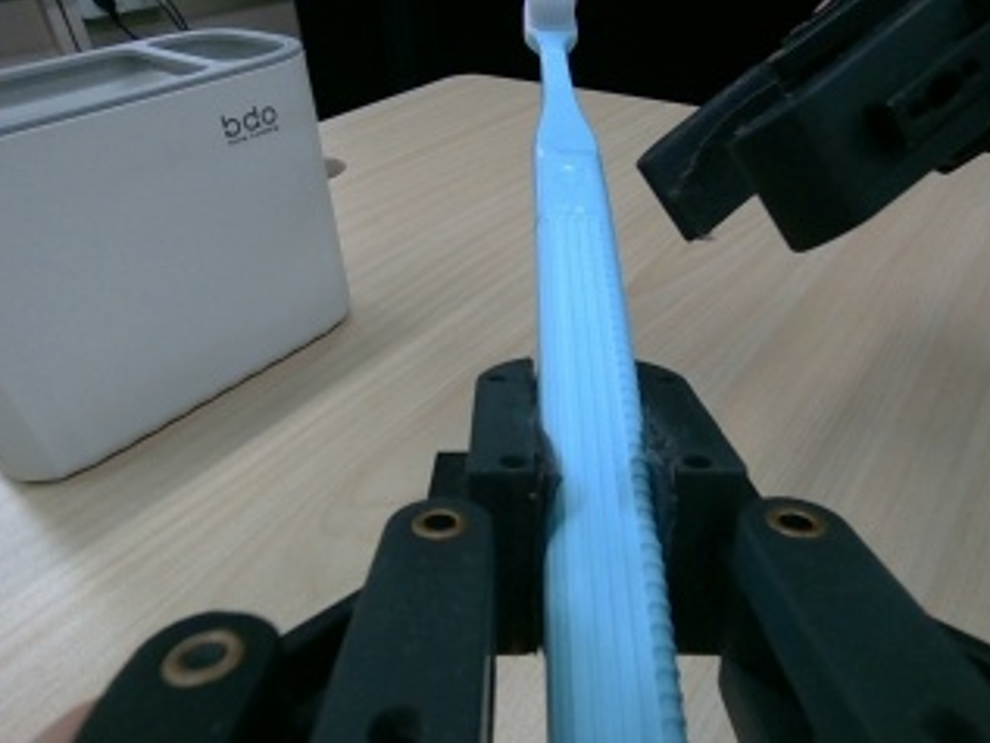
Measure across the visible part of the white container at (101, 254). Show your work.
Real size ≈ 13.8 cm
Opposite edges: (59, 61), (134, 437)
Size in pixels = √((134 − 59)² + (437 − 61)²) = 383 px
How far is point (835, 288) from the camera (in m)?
0.298
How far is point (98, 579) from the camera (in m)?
0.193
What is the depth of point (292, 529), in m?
0.205
